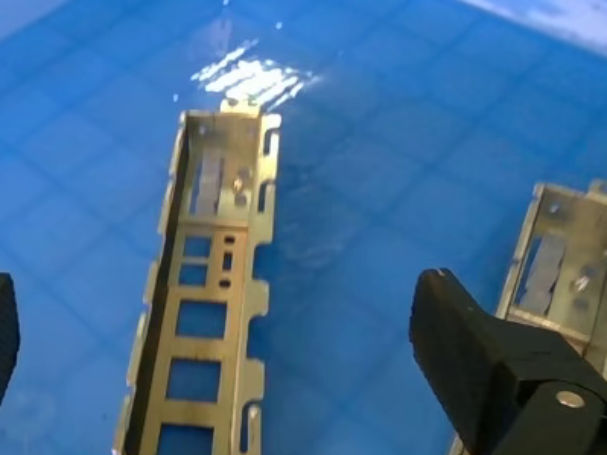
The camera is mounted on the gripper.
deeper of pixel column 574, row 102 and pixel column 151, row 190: Pixel column 574, row 102
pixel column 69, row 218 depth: 22.3 centimeters
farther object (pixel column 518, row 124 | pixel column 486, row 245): Pixel column 518, row 124
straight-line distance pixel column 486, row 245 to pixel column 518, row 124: 6.2 centimeters
